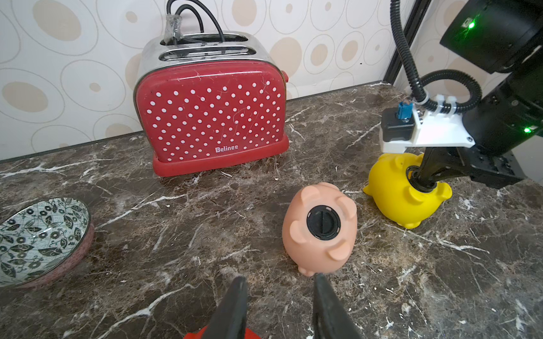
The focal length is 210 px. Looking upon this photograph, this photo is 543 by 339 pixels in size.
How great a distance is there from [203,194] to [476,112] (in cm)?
41.3

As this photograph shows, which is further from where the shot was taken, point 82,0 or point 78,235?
point 82,0

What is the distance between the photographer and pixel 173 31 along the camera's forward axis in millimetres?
369

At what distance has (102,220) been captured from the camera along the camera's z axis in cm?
37.1

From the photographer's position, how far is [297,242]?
25.8 centimetres

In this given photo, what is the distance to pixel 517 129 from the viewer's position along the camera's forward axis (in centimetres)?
20.1

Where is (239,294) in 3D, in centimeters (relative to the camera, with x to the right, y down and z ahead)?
(-1.2, 4.5, 8.2)

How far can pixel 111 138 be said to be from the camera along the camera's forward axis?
504mm

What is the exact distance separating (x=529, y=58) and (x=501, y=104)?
0.039 meters

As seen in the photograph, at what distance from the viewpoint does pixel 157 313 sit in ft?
0.943

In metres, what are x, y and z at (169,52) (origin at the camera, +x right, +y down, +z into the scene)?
(-0.163, -0.176, 0.348)

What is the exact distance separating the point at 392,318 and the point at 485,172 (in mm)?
211

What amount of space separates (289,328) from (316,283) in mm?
244

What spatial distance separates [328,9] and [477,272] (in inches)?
24.30

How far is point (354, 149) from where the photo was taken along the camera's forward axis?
1.662 ft

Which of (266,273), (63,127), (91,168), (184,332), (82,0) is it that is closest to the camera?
(184,332)

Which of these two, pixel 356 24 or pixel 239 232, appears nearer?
pixel 239 232

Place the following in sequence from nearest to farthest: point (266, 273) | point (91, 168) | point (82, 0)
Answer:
point (266, 273) < point (82, 0) < point (91, 168)

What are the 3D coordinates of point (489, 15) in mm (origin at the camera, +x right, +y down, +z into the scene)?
(189, -125, 178)

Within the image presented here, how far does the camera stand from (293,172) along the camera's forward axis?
0.453 meters

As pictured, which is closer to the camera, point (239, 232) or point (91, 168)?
point (239, 232)

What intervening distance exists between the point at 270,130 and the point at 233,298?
36.2cm

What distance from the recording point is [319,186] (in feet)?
0.996
